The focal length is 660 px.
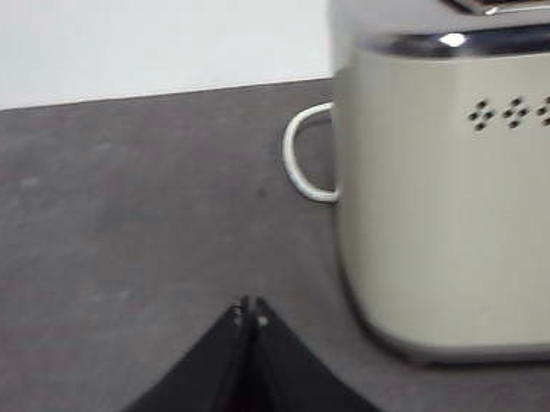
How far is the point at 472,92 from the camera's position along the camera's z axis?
26.7 cm

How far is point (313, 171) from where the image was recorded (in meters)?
0.566

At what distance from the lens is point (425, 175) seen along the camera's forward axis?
290mm

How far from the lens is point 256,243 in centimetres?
47.5

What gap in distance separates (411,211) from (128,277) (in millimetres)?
224

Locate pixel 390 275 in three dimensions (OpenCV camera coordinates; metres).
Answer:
(0.057, 0.034, 0.327)

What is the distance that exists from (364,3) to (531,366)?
203 mm

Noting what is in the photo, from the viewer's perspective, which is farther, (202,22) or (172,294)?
(202,22)

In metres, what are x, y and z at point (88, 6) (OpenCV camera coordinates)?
(-0.208, -0.223, 0.725)

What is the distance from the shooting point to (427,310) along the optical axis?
0.323 meters

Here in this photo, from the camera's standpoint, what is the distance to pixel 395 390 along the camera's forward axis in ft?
1.123

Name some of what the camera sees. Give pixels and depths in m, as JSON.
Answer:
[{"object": "toaster", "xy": [530, 216], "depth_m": 0.294}]

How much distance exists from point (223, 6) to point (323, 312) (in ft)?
1.493

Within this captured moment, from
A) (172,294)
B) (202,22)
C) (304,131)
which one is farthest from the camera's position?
(202,22)

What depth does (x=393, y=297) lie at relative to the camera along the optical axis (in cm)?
33.0

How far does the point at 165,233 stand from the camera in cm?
49.8

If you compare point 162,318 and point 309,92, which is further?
point 309,92

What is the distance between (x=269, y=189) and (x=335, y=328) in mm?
184
